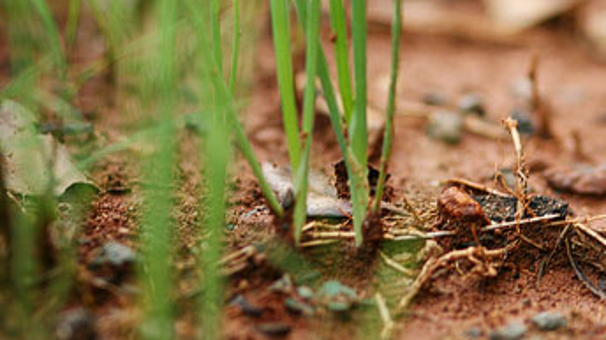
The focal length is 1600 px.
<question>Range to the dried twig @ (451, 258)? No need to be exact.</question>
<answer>34 cm.</answer>
